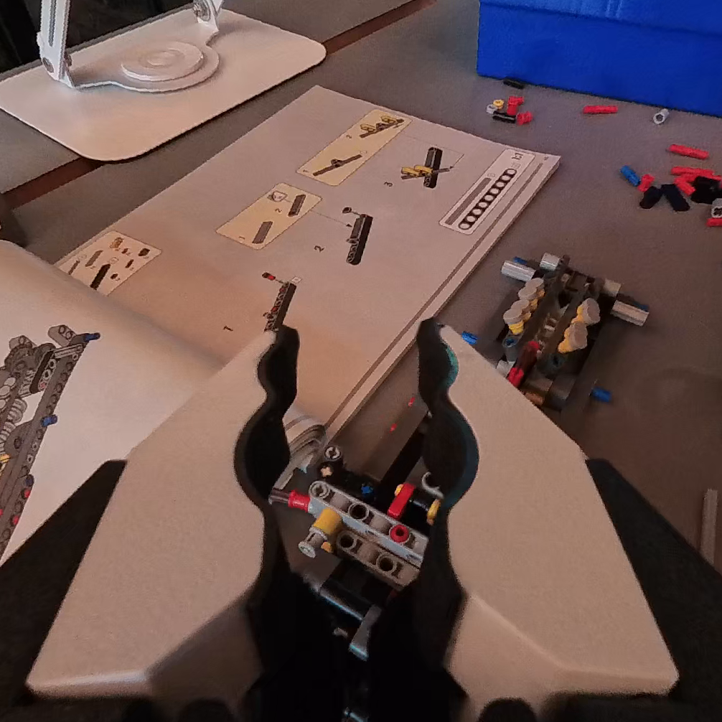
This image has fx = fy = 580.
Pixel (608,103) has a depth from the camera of 43.9 cm.
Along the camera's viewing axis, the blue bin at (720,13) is 37.7 cm out.
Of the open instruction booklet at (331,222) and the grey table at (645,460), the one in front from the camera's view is the grey table.
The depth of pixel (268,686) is 17.4 cm.
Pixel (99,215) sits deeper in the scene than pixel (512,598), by 28.4 cm.
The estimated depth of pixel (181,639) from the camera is 6.5 cm.
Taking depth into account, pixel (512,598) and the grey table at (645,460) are 19.6 cm apart.
